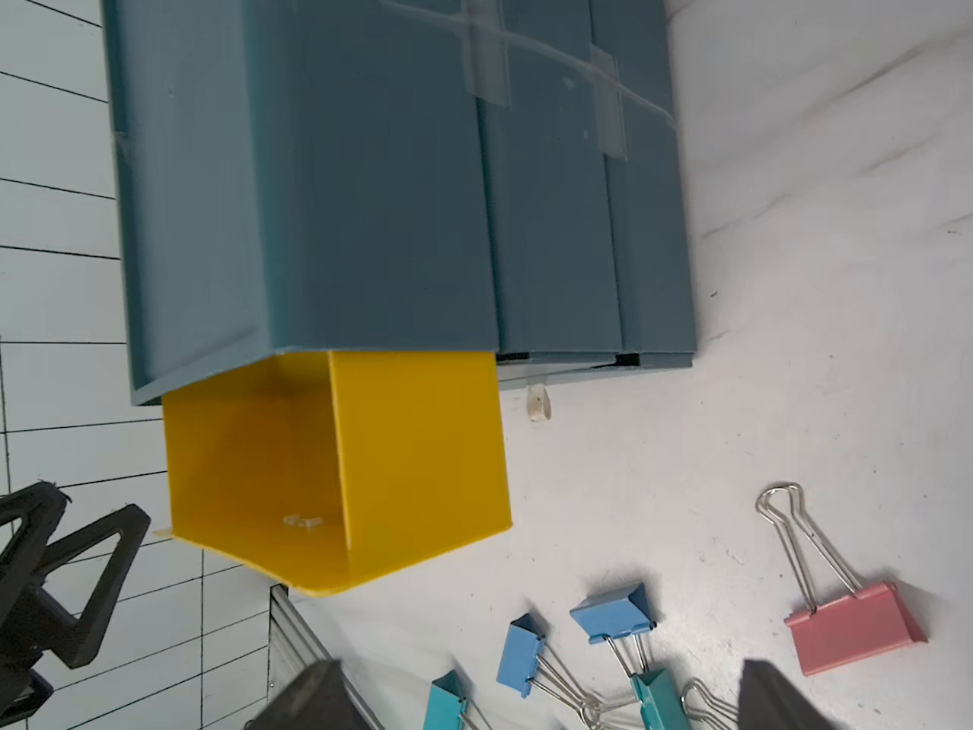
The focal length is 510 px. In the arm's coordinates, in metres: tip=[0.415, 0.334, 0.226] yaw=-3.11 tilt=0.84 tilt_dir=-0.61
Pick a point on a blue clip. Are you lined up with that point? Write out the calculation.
Blue clip: pixel (613, 614)
Spot straight below the gripper: (823, 511)
Offset right in the picture: about -0.114 m
Offset up in the picture: about -0.074 m
Picture right, in the arm's axes = (cos(yaw), sin(yaw)) = (cos(-3.11), sin(-3.11)) = (-1.000, -0.032)
Picture up, in the arm's axes = (-sin(yaw), cos(yaw)) = (0.032, -1.000)
Move = offset right * picture right + offset up * picture up = -0.114 * (-1.000, -0.032) + (-0.074) * (0.032, -1.000) = (0.112, 0.078) m
New position = tip + move = (0.415, 0.334) + (0.112, 0.078) = (0.527, 0.412) m
Distance to move = sqrt(0.112^2 + 0.078^2) = 0.136 m
Lined up (within 0.02 m)? 0.136 >= 0.02, so no
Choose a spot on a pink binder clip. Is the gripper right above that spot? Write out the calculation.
Pink binder clip: pixel (866, 623)
Spot straight below the gripper: (823, 511)
Offset right in the picture: about 0.020 m
Offset up in the picture: about -0.044 m
Picture right, in the arm's axes = (cos(yaw), sin(yaw)) = (cos(-3.11), sin(-3.11)) = (-1.000, -0.032)
Picture up, in the arm's axes = (-sin(yaw), cos(yaw)) = (0.032, -1.000)
Move = offset right * picture right + offset up * picture up = 0.020 * (-1.000, -0.032) + (-0.044) * (0.032, -1.000) = (-0.021, 0.043) m
New position = tip + move = (0.415, 0.334) + (-0.021, 0.043) = (0.394, 0.377) m
Distance to move = sqrt((-0.021)^2 + 0.043^2) = 0.048 m
Lined up (within 0.02 m)? 0.048 >= 0.02, so no
